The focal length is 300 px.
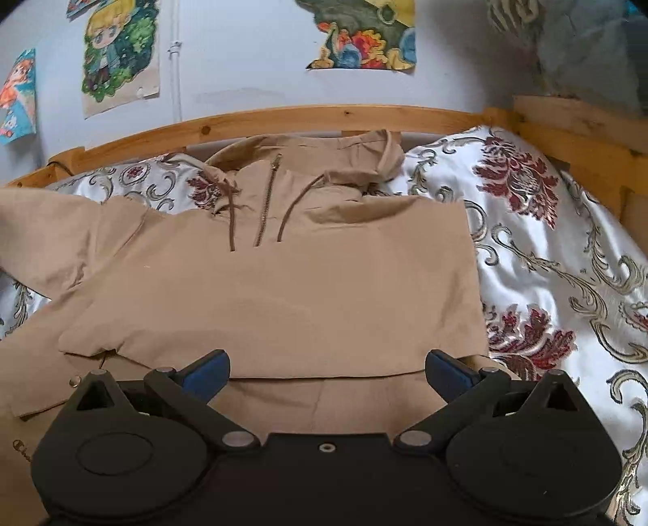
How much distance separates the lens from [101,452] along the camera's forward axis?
0.04 meters

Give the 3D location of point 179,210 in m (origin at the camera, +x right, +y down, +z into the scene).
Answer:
(-0.270, -0.127, 0.495)

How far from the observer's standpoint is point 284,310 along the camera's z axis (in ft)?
0.99

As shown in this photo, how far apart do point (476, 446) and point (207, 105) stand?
73.4cm

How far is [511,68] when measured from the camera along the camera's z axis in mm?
487

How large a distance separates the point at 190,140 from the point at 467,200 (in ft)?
1.76

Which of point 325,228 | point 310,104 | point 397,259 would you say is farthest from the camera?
point 310,104

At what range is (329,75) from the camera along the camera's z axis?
1.768 feet

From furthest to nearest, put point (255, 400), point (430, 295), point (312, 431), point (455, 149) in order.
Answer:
point (455, 149) > point (430, 295) > point (255, 400) > point (312, 431)

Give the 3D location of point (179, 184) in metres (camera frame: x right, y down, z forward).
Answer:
(-0.288, -0.187, 0.518)

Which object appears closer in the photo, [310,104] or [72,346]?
[72,346]

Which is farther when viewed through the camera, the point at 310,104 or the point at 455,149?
the point at 310,104

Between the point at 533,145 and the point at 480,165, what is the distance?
161mm

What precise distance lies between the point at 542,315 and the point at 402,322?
0.13 meters

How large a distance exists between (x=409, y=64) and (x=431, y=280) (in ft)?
1.71

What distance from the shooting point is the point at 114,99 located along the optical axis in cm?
52.2

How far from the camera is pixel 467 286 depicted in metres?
0.27

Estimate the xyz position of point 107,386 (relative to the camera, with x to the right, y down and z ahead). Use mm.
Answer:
(-63, 31, 67)

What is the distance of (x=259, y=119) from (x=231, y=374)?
0.49 m

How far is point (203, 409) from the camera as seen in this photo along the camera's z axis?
0.218 ft

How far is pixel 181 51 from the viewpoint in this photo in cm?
48.8

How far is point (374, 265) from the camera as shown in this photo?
0.33 m

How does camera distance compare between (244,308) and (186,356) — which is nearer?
(186,356)
